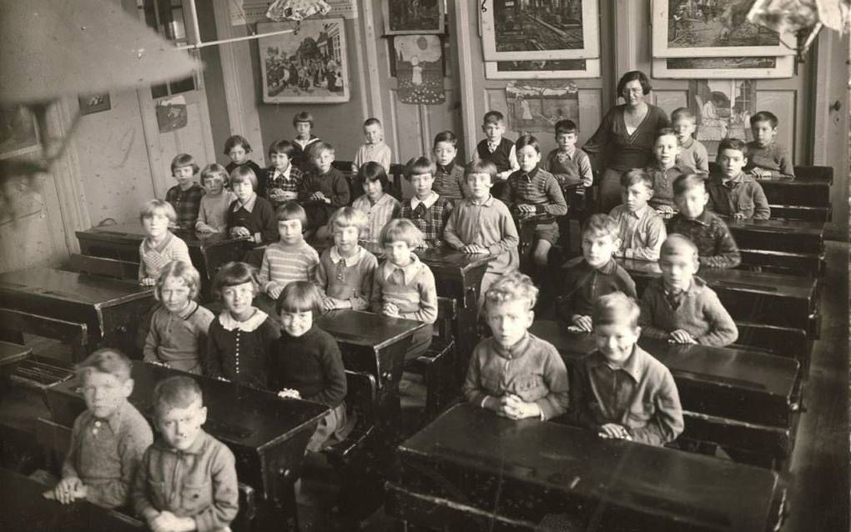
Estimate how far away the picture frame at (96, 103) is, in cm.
316.2
